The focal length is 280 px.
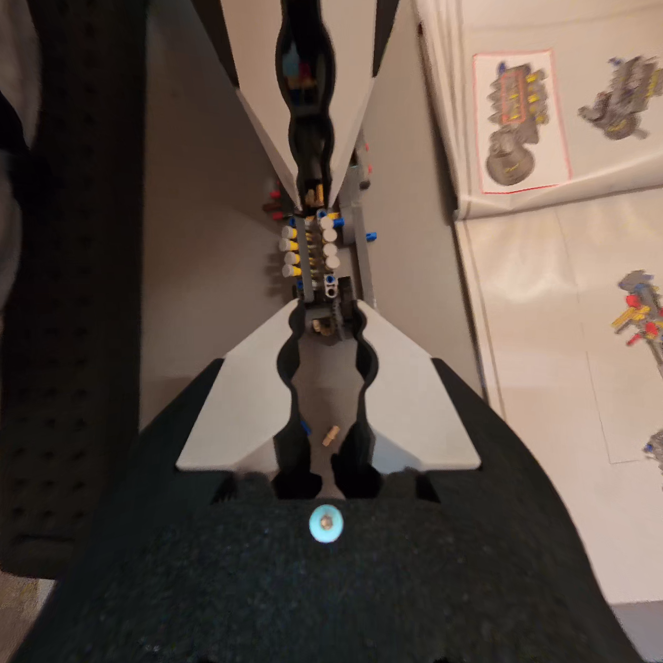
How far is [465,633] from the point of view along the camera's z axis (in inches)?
1.51

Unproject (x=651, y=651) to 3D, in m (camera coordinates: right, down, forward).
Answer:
(0.205, 0.206, 0.179)

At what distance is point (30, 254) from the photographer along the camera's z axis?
201 mm

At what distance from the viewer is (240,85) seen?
0.130 meters

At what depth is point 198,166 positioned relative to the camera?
0.215 metres

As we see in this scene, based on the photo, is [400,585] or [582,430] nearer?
[400,585]

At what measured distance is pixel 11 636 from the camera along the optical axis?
0.900m

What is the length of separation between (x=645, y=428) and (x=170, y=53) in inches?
17.11

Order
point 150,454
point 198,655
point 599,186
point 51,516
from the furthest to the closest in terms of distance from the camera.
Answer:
point 51,516 > point 599,186 > point 150,454 > point 198,655

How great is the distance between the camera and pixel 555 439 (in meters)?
0.185

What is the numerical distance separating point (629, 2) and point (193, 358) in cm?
38.4

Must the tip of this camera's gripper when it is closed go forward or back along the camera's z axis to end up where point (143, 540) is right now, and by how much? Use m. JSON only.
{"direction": "back", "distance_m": 0.101}

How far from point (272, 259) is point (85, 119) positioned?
6.50 inches

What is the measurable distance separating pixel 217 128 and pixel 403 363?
0.235 metres

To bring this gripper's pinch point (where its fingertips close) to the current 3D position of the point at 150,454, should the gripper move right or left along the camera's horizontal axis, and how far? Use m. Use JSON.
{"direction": "left", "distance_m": 0.041}

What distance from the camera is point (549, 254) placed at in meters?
0.187

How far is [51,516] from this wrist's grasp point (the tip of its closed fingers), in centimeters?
24.8

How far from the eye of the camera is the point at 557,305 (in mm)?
186

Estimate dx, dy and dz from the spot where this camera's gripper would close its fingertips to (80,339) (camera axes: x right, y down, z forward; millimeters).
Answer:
(-176, 21, 44)

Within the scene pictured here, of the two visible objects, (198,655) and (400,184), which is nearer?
(198,655)

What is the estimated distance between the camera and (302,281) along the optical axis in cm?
17.5

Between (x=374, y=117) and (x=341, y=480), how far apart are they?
0.264 m

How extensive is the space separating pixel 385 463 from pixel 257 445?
32 millimetres

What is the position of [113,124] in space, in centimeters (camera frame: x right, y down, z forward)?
(-15.8, -15.0, 20.2)

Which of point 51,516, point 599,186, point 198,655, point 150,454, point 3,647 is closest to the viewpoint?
point 198,655

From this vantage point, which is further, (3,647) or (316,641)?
(3,647)

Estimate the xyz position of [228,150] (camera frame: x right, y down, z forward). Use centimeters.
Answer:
(-7.9, -13.9, 21.3)
